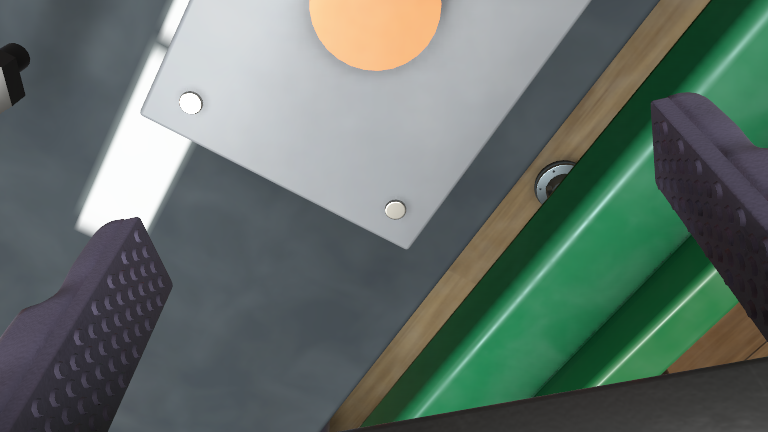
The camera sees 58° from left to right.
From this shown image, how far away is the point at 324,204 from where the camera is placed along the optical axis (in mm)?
329

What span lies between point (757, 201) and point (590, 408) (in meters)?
0.059

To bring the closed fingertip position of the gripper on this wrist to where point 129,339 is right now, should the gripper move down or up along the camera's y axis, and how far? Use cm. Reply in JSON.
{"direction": "down", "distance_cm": 2.8}

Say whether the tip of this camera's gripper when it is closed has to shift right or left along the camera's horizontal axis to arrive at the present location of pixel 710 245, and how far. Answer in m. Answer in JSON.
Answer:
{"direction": "right", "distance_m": 0.055}

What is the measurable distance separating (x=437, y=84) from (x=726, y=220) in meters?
0.200

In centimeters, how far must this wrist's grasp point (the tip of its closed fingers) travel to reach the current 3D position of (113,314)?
6.2

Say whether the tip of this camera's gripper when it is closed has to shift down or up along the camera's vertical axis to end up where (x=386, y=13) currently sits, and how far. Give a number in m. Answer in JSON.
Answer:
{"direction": "up", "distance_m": 0.076}

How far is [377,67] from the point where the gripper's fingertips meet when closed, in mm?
146

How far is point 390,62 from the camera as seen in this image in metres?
0.286

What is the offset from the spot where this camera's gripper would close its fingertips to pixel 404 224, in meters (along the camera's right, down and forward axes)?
(0.008, 0.008, 0.182)

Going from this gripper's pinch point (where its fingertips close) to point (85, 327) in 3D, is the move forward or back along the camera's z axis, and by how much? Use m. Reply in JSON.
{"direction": "back", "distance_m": 0.027}

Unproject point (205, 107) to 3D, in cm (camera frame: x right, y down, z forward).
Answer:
(-7.8, -4.7, 30.5)

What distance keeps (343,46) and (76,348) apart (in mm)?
189

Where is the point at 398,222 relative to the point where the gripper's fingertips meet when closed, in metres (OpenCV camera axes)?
(0.005, 0.007, 0.181)

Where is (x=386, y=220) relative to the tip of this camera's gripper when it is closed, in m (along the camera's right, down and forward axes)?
(-0.001, 0.006, 0.181)

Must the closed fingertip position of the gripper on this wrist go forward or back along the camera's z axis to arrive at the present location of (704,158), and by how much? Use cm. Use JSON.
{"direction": "back", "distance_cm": 3.6}

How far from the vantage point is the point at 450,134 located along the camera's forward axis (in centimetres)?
31.0

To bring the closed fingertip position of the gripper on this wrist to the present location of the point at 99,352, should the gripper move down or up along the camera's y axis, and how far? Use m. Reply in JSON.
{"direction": "down", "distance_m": 0.029}

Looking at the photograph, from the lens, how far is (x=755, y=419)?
5.7cm

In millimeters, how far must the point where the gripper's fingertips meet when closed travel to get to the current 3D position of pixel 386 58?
145
